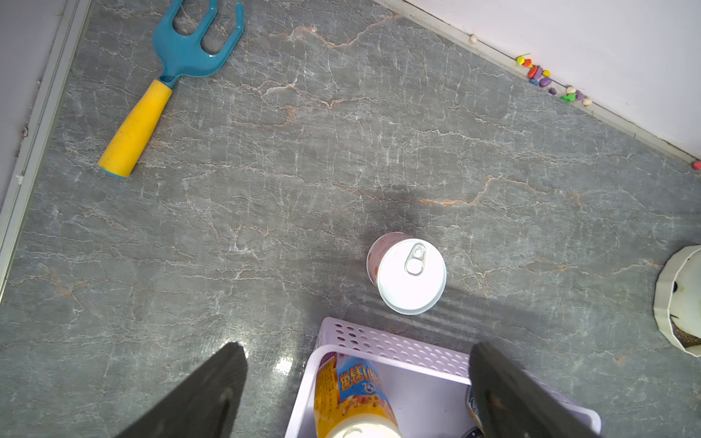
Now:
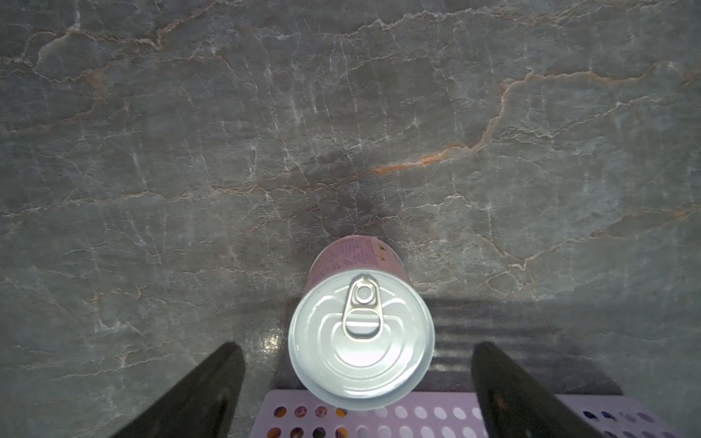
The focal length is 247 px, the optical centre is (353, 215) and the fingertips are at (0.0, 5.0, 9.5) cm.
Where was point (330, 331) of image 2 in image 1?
[398, 267]
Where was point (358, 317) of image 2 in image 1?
[413, 263]
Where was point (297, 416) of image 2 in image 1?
[348, 329]
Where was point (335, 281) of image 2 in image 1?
[405, 243]
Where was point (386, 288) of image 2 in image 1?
[429, 253]
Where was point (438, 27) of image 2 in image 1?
[463, 142]
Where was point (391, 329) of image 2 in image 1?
[426, 274]
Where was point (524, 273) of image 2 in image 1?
[483, 279]
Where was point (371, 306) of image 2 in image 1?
[420, 260]
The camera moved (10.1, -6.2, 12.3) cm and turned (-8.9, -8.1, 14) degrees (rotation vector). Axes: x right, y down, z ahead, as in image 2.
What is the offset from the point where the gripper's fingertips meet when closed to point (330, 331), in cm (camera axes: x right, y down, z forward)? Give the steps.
In image 1: (398, 267)
Lens distortion: small
With the camera's turn undone = (398, 267) rotated by (8.9, 8.1, -14) degrees = (441, 213)
Disparity in y = 213 - 331 = -118 px
Pixels from centre = 213 - 215 = -2 px
Depth = (focal length * move down - pixels from centre * move ahead) / disparity = (247 * (-6.2) - (-2) * 12.3) / (-118) = (-1531.4 - (-24.6)) / (-118) = -1506.8 / (-118) = 12.8 cm
Right of the camera ~ -1.2 cm
Down from the camera ~ 5.6 cm
Offset = (right, down, depth) - fingertips = (-1.2, 5.6, 12.8) - (0.0, 5.0, 9.5) = (-1.2, 0.6, 3.3) cm
Would the fingertips close on that exact spot? no
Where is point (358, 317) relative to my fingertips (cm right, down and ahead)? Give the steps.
In image 1: (413, 263)
Lens distortion: small
With the camera's turn undone = (413, 263) rotated by (8.9, 8.1, -14) degrees = (456, 205)
Disparity in y = 205 - 317 = -112 px
Pixels from centre = 205 - 215 = -10 px
Depth = (focal length * move down - pixels from centre * move ahead) / disparity = (247 * (-6.2) - (-10) * 12.3) / (-112) = (-1531.4 - (-123)) / (-112) = -1408.4 / (-112) = 12.6 cm
Right of the camera ~ 0.3 cm
Down from the camera ~ 4.9 cm
Offset = (right, down, depth) - fingertips = (0.3, 4.9, 12.6) - (0.0, 5.0, 9.5) = (0.3, -0.1, 3.1) cm
Would the fingertips close on that exact spot? no
